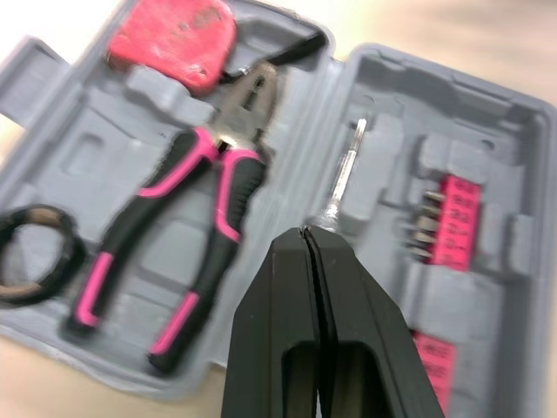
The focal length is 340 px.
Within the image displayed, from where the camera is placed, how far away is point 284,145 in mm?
169

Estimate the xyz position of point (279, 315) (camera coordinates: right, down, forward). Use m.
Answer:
(0.000, 0.019, 0.061)

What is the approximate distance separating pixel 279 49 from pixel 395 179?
0.101 m

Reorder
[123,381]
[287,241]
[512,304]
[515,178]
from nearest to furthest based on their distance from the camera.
1. [287,241]
2. [123,381]
3. [512,304]
4. [515,178]

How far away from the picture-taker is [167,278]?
0.151 meters

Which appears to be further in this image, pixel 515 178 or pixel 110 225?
pixel 515 178

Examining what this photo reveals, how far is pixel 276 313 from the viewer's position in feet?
0.203

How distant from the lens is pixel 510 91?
0.183 meters

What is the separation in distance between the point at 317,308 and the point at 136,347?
10.7cm

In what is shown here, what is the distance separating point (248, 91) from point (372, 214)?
0.293 feet

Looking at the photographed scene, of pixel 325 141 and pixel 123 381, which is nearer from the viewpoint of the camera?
pixel 123 381

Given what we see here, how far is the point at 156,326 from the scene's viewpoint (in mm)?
144

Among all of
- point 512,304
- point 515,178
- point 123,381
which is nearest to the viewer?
point 123,381

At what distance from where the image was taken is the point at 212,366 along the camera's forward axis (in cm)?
14.6

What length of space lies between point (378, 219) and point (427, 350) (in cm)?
6.1

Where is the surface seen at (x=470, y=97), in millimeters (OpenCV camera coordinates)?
(104, -62, 186)

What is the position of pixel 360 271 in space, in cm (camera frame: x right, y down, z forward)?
(1.7, 1.3, 7.3)

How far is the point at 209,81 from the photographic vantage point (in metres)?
0.179

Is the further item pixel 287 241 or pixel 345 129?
pixel 345 129

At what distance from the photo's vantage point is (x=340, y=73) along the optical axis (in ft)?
0.605

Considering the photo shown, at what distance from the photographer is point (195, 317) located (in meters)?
0.139

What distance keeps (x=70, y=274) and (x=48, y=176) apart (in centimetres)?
5.3

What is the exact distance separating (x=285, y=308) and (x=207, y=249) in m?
0.093
